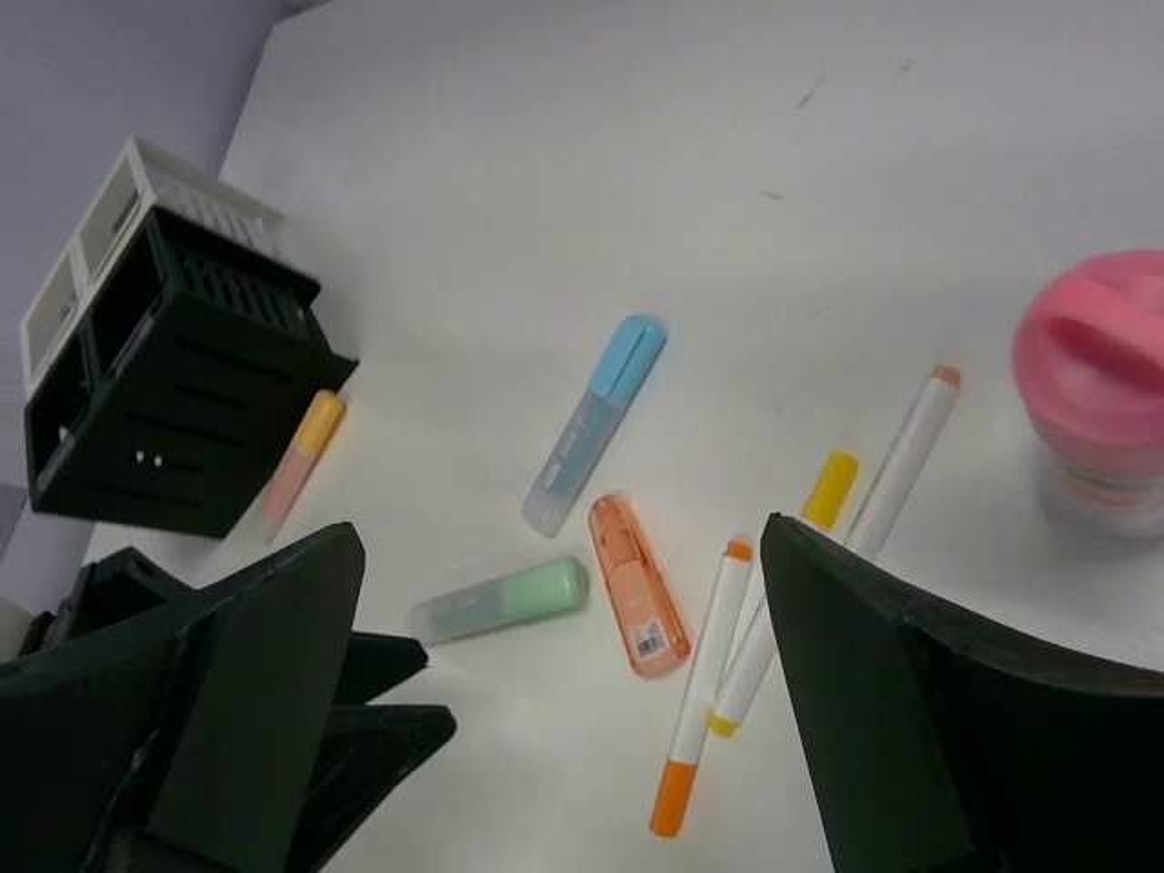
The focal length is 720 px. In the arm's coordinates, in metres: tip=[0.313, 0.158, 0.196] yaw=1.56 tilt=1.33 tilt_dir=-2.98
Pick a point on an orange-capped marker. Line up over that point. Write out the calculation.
Orange-capped marker: pixel (713, 646)
Where the gripper would land: (830, 628)
Offset right in the image ≈ -0.046 m
Offset up in the image ≈ -0.003 m
Image right, in the arm's axes = (cos(yaw), sin(yaw)) = (cos(1.56), sin(1.56)) = (0.011, 1.000)
Image up, in the arm's axes = (-sin(yaw), cos(yaw)) = (-1.000, 0.011)
Move = offset right * image right + offset up * image up = -0.046 * (0.011, 1.000) + (-0.003) * (-1.000, 0.011) = (0.002, -0.046) m
Goal = tip + move = (0.313, 0.158) + (0.002, -0.046) = (0.315, 0.112) m
Distance to move = sqrt(0.002^2 + (-0.046)^2) = 0.046 m
Already lined up (within 0.02 m)? 0.046 >= 0.02, so no
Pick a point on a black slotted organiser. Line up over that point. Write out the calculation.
Black slotted organiser: pixel (164, 417)
Where the gripper would land: (830, 628)
Offset right in the image ≈ -0.362 m
Offset up in the image ≈ 0.150 m
Image right, in the arm's axes = (cos(yaw), sin(yaw)) = (cos(1.56), sin(1.56)) = (0.011, 1.000)
Image up, in the arm's axes = (-sin(yaw), cos(yaw)) = (-1.000, 0.011)
Move = offset right * image right + offset up * image up = -0.362 * (0.011, 1.000) + 0.150 * (-1.000, 0.011) = (-0.154, -0.360) m
Goal = tip + move = (0.313, 0.158) + (-0.154, -0.360) = (0.159, -0.202) m
Distance to move = sqrt((-0.154)^2 + (-0.360)^2) = 0.392 m
Already lined up (within 0.02 m)? 0.392 >= 0.02, so no
